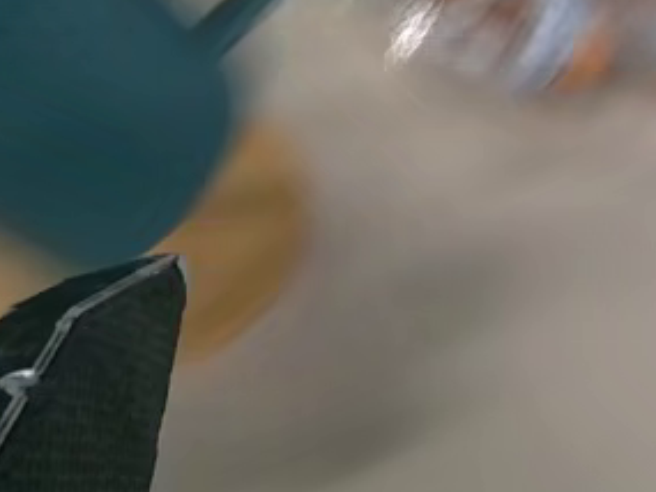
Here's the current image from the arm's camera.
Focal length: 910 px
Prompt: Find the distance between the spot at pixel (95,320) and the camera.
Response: The depth is 80mm.

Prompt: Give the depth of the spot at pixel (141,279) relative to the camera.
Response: 91mm, roughly.

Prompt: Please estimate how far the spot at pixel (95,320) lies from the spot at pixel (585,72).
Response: Best guess: 301mm.

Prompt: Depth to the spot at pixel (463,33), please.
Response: 333mm.

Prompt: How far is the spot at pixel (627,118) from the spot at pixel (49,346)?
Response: Roughly 341mm in a straight line.

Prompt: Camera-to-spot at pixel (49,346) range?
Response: Estimated at 74mm.

